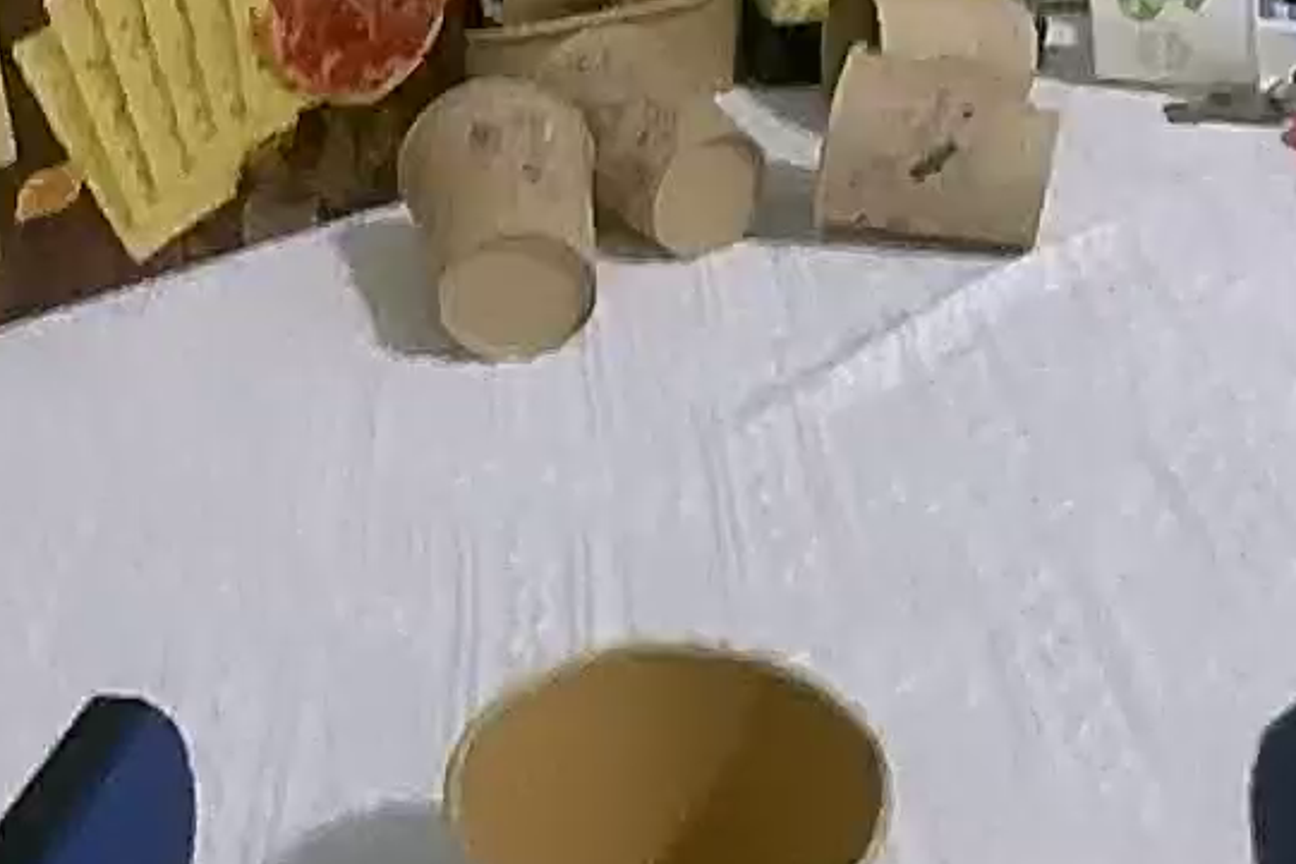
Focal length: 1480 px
Toward the tan paper cup at 659,810, the plain brown paper cup at 940,151 must move in the image in this vertical direction: down.
The side of the image the plain brown paper cup at 940,151 must move toward to reach the tan paper cup at 659,810 is the left.
Camera depth of the plain brown paper cup at 940,151 relative to the tan paper cup at 659,810: farther.
